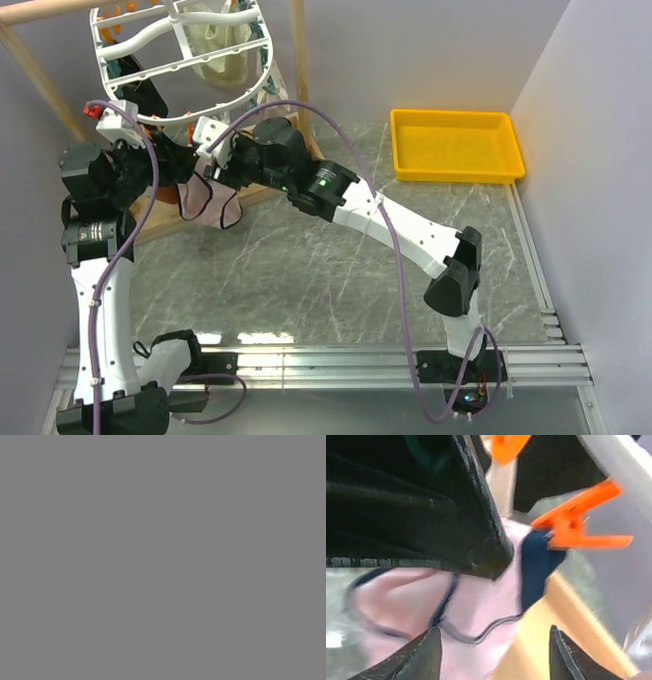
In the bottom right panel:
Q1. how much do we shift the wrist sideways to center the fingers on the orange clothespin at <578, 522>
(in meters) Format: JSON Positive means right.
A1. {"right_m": 0.040}

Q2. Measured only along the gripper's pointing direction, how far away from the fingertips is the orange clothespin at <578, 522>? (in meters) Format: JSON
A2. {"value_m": 0.064}

